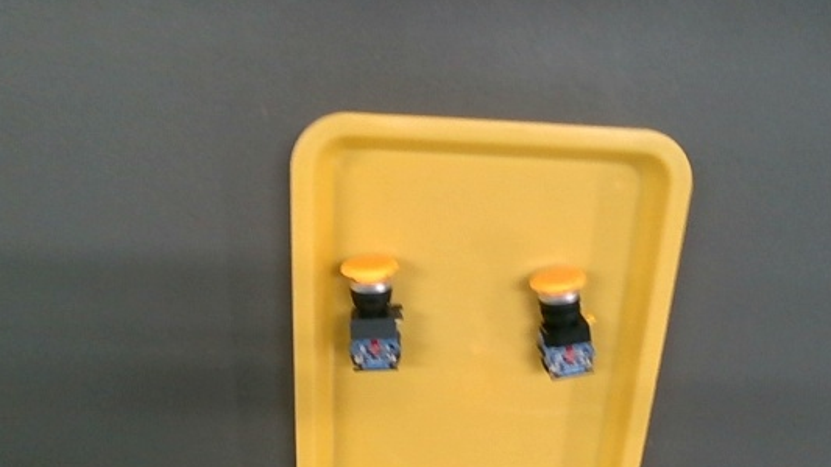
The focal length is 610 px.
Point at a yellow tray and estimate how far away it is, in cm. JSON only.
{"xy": [459, 450], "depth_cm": 49.3}
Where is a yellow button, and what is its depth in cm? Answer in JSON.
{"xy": [365, 268], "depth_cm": 41.3}
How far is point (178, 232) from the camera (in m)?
0.434
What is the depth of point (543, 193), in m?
0.429
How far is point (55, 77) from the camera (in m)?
0.399
